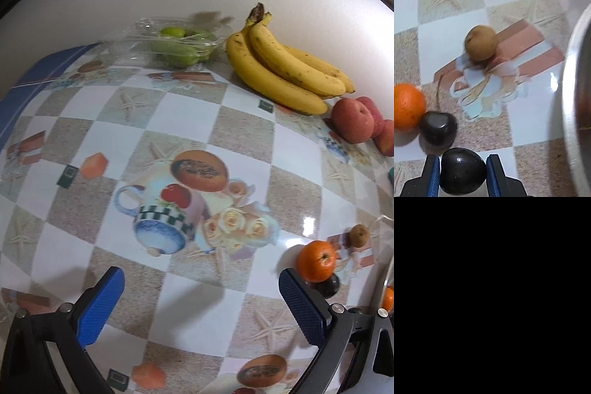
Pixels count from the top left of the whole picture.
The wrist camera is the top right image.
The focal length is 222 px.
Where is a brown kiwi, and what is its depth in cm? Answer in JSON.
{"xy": [481, 43], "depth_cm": 15.2}
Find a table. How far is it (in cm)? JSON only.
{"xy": [403, 8], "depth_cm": 21.3}
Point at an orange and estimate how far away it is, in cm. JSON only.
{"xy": [403, 107], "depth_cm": 15.0}
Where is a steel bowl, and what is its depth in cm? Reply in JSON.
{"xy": [580, 57], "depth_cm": 12.0}
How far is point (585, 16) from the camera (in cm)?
12.3
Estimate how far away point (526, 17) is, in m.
0.169
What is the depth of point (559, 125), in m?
0.141
